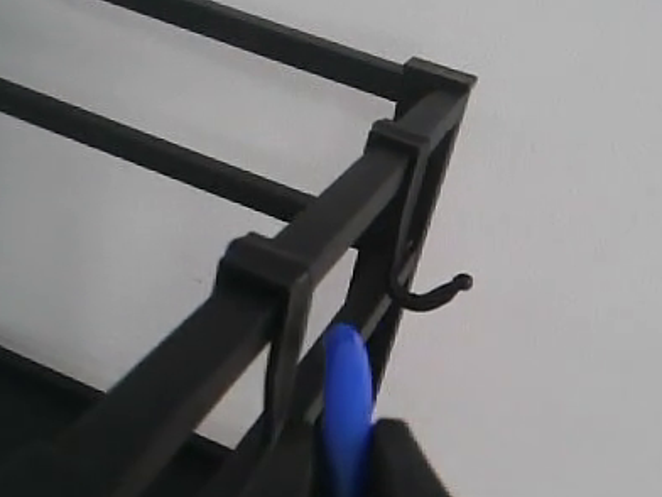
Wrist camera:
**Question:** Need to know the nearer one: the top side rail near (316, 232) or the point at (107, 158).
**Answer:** top side rail near (316, 232)

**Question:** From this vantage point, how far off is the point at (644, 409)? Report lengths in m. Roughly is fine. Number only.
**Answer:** 0.38

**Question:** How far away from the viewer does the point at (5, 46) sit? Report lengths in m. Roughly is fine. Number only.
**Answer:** 0.37

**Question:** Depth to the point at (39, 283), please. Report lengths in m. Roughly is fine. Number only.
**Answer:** 0.42

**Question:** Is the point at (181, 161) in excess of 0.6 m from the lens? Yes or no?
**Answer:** no

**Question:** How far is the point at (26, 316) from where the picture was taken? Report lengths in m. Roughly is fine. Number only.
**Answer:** 0.43

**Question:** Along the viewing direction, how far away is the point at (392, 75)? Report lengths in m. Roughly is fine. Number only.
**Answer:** 0.28

